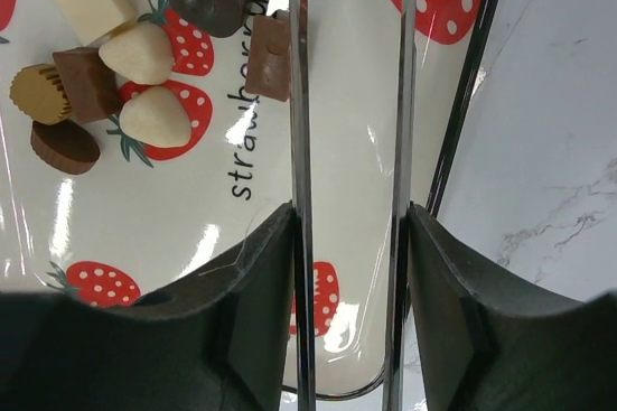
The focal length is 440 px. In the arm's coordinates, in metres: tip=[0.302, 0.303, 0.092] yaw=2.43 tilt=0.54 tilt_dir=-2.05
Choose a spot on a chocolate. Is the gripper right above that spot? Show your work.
Chocolate: at (87, 80)
Where the gripper would land: (371, 144)
Offset right in the picture ≈ -0.136 m
Offset up in the picture ≈ 0.033 m
Picture right, in the arm's axes = (cos(yaw), sin(yaw)) = (cos(2.43), sin(2.43)) = (-0.757, 0.653)
Picture up, in the arm's axes = (-sin(yaw), cos(yaw)) = (-0.653, -0.757)
Move = offset right * picture right + offset up * picture up = -0.136 * (-0.757, 0.653) + 0.033 * (-0.653, -0.757) = (0.081, -0.114) m
New position = tip + move = (0.302, 0.303) + (0.081, -0.114) = (0.383, 0.189) m
Distance to move = sqrt(0.081^2 + (-0.114)^2) = 0.140 m
Lined up (within 0.02 m)? 0.140 >= 0.02, so no
